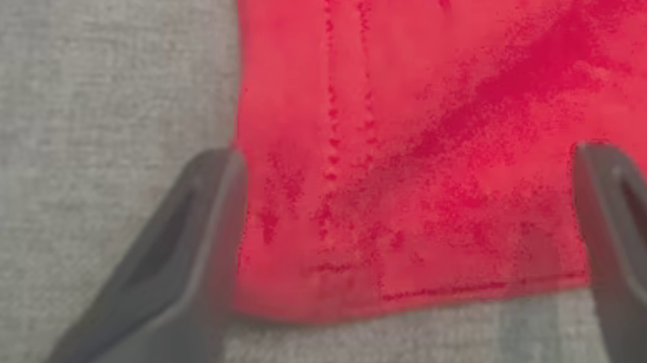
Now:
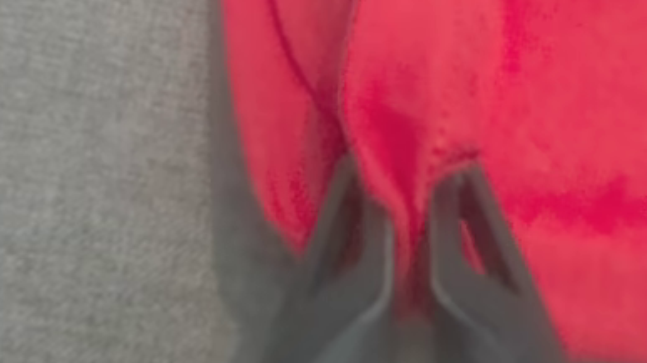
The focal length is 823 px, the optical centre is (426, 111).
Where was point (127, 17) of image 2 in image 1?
[3, 58]
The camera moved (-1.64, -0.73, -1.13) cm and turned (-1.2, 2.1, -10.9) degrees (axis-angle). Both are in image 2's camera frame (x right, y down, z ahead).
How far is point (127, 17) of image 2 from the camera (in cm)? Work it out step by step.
In image 1: (3, 58)
Lens distortion: small
Corrected for the turn = (3, 58) rotated by (1.2, -2.1, 10.9) degrees = (-17, -44)
Parallax in x = -17 - 127 = -144 px
Pixels from centre = -17 - 426 = -443 px
Depth = (focal length * move right - pixels from centre * move ahead) / parallax = (823 * (-1.64) - (-443) * (-1.13)) / (-144) = (-1349.72 - 500.59) / (-144) = -1850.31 / (-144) = 12.8 cm
